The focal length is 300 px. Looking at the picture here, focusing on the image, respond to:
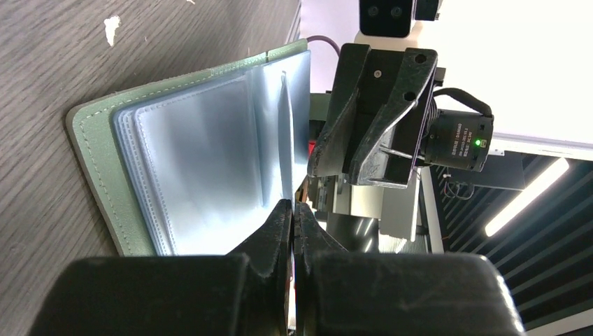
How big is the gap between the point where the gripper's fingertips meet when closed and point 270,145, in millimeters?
39

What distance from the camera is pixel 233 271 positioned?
0.033 metres

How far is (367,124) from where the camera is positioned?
0.228m

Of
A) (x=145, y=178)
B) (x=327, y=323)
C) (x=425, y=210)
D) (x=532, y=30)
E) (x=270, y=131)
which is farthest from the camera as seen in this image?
(x=425, y=210)

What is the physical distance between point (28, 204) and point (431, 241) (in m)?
5.174

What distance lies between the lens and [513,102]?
27.96 inches

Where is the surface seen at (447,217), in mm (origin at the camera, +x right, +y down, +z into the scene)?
(2196, 684, 4357)

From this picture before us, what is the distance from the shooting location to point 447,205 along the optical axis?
14.542ft

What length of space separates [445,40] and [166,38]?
0.636 m

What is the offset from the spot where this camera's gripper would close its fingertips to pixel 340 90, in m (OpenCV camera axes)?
(0.034, -0.075, 0.066)

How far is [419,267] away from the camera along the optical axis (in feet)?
0.107

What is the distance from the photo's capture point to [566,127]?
744 millimetres

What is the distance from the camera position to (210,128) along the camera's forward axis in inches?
5.09

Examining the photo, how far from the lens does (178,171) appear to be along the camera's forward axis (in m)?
0.118

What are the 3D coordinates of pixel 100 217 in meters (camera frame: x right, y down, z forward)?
(-0.070, 0.017, 0.107)

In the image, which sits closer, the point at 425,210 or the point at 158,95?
the point at 158,95

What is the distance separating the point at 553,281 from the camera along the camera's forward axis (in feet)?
8.000

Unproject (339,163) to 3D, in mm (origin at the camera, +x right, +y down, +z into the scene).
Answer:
(30, -5, 212)

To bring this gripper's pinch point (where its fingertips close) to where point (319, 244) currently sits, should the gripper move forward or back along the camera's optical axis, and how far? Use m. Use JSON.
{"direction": "back", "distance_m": 0.061}

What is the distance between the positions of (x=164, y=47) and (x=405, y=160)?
0.169m

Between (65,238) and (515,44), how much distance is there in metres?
0.774

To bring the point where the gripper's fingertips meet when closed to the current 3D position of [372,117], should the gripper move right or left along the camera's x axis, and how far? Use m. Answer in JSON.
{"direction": "right", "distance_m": 0.060}

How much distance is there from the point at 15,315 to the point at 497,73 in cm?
81.5

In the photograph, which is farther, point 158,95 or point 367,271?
point 158,95

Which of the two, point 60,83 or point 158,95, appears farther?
point 158,95

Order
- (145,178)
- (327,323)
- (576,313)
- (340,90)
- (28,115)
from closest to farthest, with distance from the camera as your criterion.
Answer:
(327,323), (28,115), (145,178), (340,90), (576,313)

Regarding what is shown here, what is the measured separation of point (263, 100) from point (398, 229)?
37.70 inches
